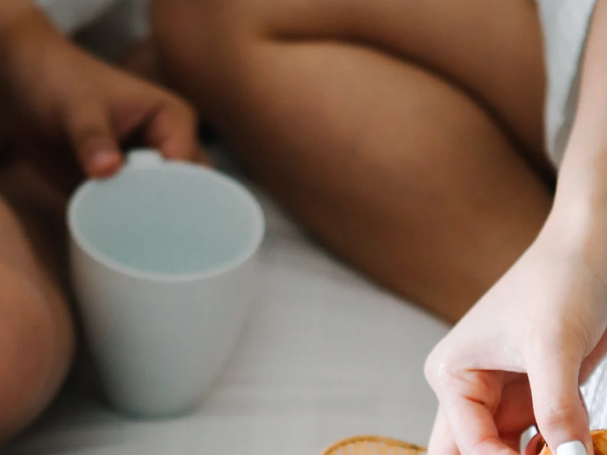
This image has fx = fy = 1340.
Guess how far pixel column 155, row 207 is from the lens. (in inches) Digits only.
31.0
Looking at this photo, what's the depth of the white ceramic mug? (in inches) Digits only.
26.8
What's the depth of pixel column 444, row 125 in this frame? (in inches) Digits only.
31.7
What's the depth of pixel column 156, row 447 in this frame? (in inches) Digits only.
28.3
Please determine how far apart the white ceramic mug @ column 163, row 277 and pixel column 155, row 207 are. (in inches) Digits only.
4.6
